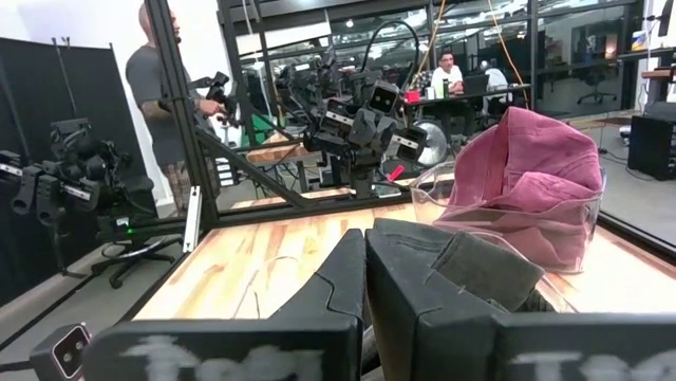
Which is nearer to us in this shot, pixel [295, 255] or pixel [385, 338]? Pixel [385, 338]
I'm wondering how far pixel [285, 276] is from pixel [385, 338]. Approx. 0.48 meters
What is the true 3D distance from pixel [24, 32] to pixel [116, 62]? Approx. 0.73 meters
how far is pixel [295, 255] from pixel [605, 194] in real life Approx. 3.06 meters
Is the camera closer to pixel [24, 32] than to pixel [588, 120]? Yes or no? Yes
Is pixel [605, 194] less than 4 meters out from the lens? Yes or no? Yes
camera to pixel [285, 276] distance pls Approx. 0.54 meters
